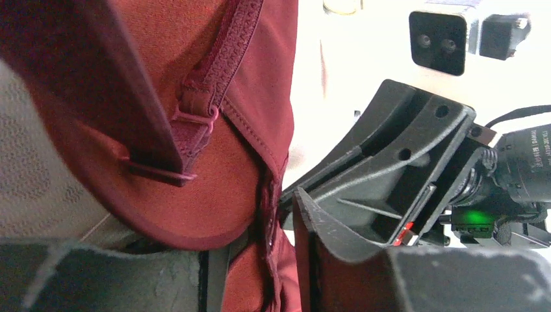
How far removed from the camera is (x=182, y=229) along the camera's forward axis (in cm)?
9.8

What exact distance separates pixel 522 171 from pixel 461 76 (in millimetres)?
86

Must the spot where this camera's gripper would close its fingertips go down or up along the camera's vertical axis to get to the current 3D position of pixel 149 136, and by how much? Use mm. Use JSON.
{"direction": "up", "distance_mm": 23}

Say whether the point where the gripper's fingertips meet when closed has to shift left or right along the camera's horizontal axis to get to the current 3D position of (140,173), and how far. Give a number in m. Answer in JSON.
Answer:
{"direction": "left", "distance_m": 0.034}

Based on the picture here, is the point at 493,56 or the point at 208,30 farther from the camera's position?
the point at 493,56

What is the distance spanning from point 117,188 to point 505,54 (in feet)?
0.697

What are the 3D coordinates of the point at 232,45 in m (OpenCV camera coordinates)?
(-0.016, -0.043, 0.106)

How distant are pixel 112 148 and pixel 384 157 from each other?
141mm

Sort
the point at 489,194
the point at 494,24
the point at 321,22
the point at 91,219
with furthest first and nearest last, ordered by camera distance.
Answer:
the point at 321,22 → the point at 489,194 → the point at 494,24 → the point at 91,219

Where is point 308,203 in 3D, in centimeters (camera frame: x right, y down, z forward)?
(1.5, 2.0, 12.2)

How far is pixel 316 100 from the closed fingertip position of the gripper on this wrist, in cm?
18.0

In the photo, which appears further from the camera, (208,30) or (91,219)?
(208,30)

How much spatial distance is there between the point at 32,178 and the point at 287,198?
0.117m

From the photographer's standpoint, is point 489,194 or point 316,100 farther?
point 316,100

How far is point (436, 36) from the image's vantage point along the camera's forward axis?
0.179 m

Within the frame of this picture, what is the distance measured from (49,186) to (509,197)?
1.028 ft

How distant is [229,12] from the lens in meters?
0.107

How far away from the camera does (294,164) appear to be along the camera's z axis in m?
0.260

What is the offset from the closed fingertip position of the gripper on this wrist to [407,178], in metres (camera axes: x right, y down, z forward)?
(0.090, -0.004, 0.028)

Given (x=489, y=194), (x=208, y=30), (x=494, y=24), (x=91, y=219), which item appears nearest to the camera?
(x=91, y=219)

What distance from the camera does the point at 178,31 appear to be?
9.4cm

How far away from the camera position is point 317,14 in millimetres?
278

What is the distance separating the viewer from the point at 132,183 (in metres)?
0.084

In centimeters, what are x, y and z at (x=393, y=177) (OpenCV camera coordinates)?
(7.5, 1.3, 17.6)

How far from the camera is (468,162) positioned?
172 millimetres

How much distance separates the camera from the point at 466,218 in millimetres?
260

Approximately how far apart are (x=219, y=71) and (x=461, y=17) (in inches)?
5.84
